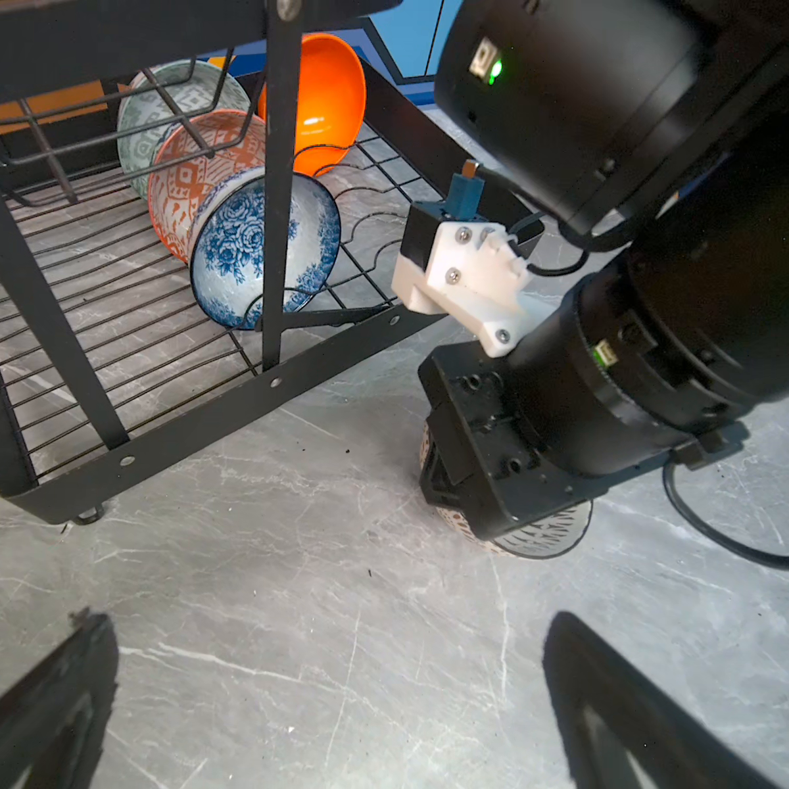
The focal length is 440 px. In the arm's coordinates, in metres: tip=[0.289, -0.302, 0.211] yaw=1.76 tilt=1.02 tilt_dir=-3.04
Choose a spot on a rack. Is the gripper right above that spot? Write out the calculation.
Rack: at (196, 426)
Spot straight below the gripper: (286, 666)
Offset right in the image ~ -0.062 m
Offset up in the image ~ 0.116 m
Image right, in the arm's axes = (cos(yaw), sin(yaw)) = (cos(1.76), sin(1.76)) = (-0.188, 0.982)
Image up, in the arm's axes = (-sin(yaw), cos(yaw)) = (-0.982, -0.188)
Move = offset right * image right + offset up * image up = -0.062 * (-0.188, 0.982) + 0.116 * (-0.982, -0.188) = (-0.102, -0.083) m
Target = tip + move = (0.289, -0.302) + (-0.102, -0.083) = (0.187, -0.385) m
Distance to move = sqrt((-0.102)**2 + (-0.083)**2) = 0.132 m
Lined up (within 0.02 m)? 0.132 >= 0.02, so no
